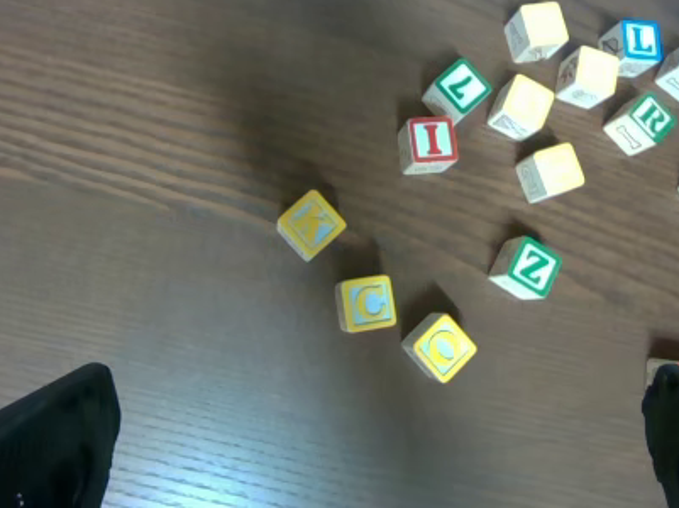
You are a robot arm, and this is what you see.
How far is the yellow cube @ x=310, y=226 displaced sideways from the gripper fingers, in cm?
left: 3.9 cm
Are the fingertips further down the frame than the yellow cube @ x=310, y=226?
yes
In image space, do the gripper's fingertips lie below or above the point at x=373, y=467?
above
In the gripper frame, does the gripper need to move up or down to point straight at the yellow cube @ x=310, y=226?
down
